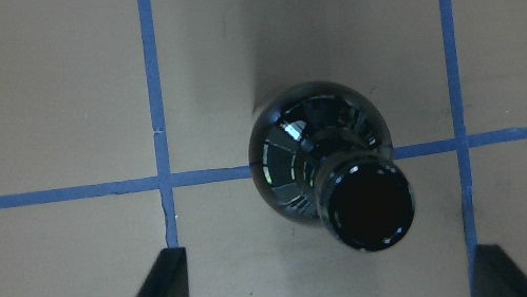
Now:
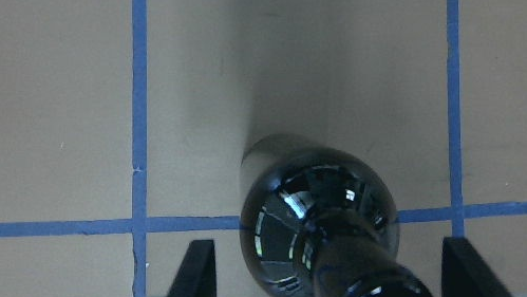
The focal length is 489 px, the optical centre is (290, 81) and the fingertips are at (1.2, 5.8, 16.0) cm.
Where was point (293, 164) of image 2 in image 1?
[291, 97]
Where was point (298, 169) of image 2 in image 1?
[296, 101]
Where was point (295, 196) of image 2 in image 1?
[294, 124]
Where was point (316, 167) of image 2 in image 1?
[312, 98]
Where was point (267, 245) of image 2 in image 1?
[274, 172]
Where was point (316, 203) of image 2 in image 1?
[310, 123]
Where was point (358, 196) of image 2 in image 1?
[353, 120]
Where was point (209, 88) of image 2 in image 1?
[215, 49]
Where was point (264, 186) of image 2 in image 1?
[266, 120]
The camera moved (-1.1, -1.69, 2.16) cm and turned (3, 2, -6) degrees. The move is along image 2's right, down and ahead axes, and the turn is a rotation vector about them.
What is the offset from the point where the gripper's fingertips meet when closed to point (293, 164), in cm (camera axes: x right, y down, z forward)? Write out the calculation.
In image 1: (291, 97)
Lens distortion: small
With the camera's turn undone = (291, 97) rotated by (-3, -2, 6) degrees = (271, 122)
Shift in y = 122 - 164 = -42 px
Pixels from centre = 122 - 81 = 41 px
Depth = (focal length × move down - pixels from centre × move ahead) / shift = (489 × (-1.69) - 41 × 2.16) / (-42) = (-826.41 - 88.56) / (-42) = -914.97 / (-42) = 21.8 cm
Right of the camera = (x - centre x) × depth / focal length = (293 - 290) × 21.8 / 489 = 0.1 cm
Down from the camera = (y - centre y) × depth / focal length = (164 - 81) × 21.8 / 489 = 3.7 cm
Offset = (right, down, depth) - fingertips = (0.1, 3.7, 21.8) - (1.2, 5.8, 16.0) = (-1.1, -2.1, 5.8) cm
Between the fingers? no
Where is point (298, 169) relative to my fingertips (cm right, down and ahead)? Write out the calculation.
In image 1: (296, 101)
Lens distortion: small
With the camera's turn undone = (296, 101) rotated by (-3, -2, 6) degrees = (275, 126)
Shift in y = 126 - 169 = -43 px
Pixels from centre = 126 - 81 = 45 px
Depth = (focal length × move down - pixels from centre × move ahead) / shift = (489 × (-1.69) - 45 × 2.16) / (-43) = (-826.41 - 97.2) / (-43) = -923.61 / (-43) = 21.5 cm
Right of the camera = (x - centre x) × depth / focal length = (298 - 290) × 21.5 / 489 = 0.4 cm
Down from the camera = (y - centre y) × depth / focal length = (169 - 81) × 21.5 / 489 = 3.9 cm
Offset = (right, down, depth) - fingertips = (0.4, 3.9, 21.5) - (1.2, 5.8, 16.0) = (-0.8, -1.9, 5.5) cm
Between the fingers? no
